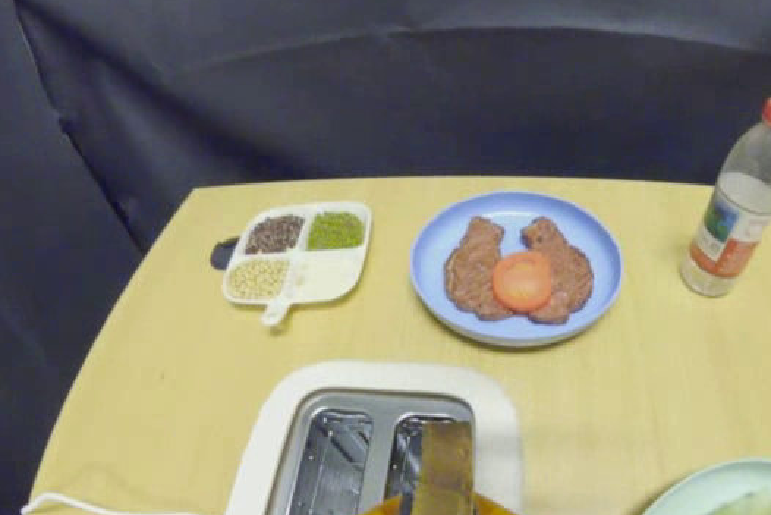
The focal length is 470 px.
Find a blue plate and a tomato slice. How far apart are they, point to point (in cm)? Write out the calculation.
Blue plate: pixel (509, 206), depth ~ 51.5 cm
Tomato slice: pixel (522, 275), depth ~ 43.4 cm
Difference in the image plane ~ 9.2 cm
Depth difference = 51.5 - 43.4 = 8.1 cm
Distance = sqrt(difference in the image plane**2 + depth difference**2) = sqrt(9.2**2 + 8.1**2) = 12.3 cm
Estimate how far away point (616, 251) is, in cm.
44.5
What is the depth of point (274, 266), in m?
0.478
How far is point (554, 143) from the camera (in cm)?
66.1
